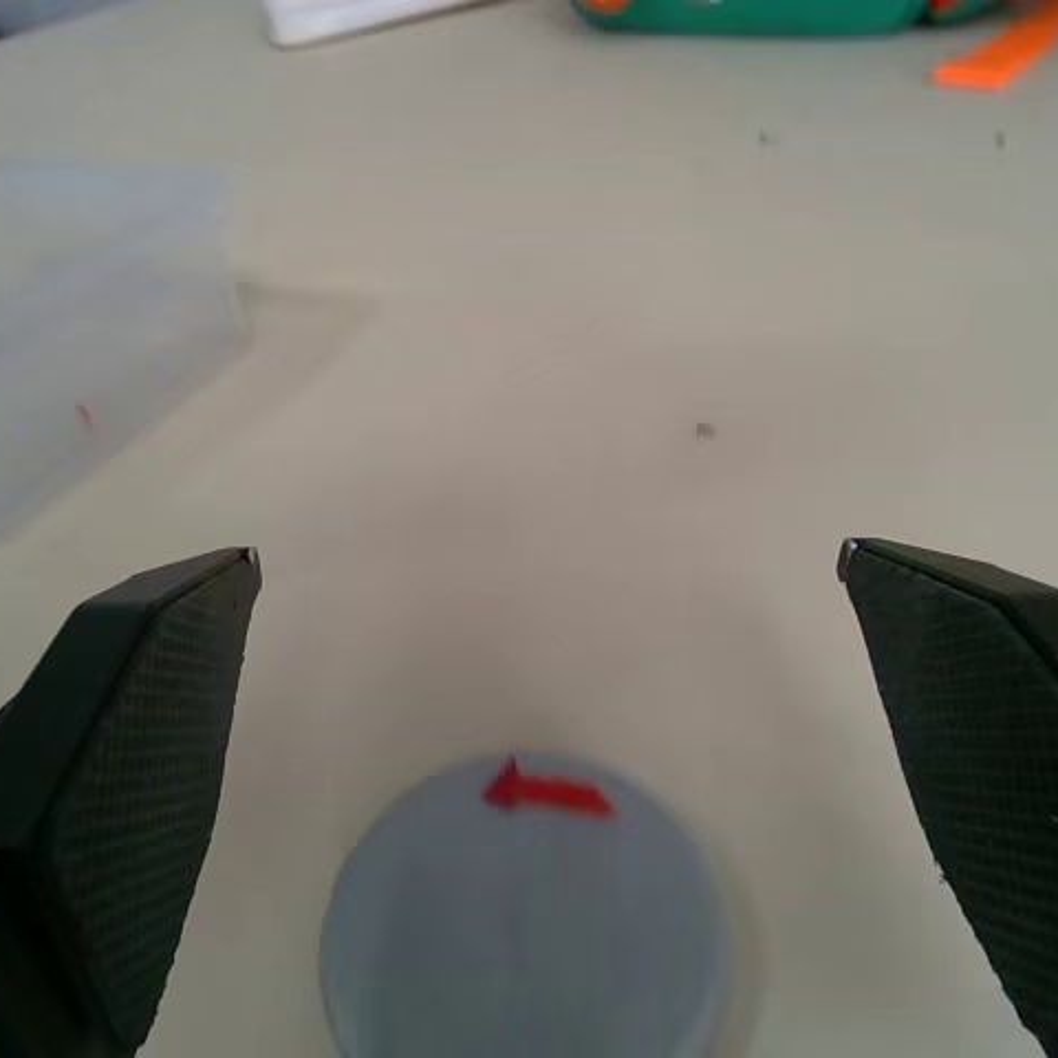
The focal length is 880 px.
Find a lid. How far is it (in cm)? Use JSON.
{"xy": [525, 907], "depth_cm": 11.3}
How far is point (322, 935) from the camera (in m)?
0.113
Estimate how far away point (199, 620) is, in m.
0.083
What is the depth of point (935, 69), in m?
0.365
